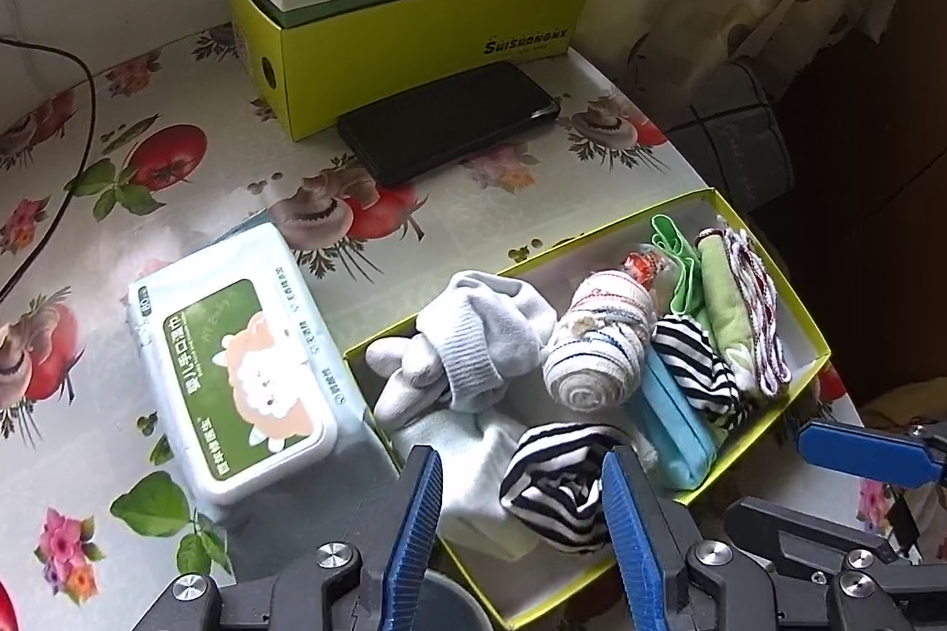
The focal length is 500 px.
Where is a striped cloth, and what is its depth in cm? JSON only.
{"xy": [550, 489], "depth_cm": 19.8}
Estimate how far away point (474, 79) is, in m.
0.362
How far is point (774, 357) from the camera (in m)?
0.263
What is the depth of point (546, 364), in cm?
22.8
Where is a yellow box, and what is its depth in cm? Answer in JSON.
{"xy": [321, 68], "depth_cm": 27.1}
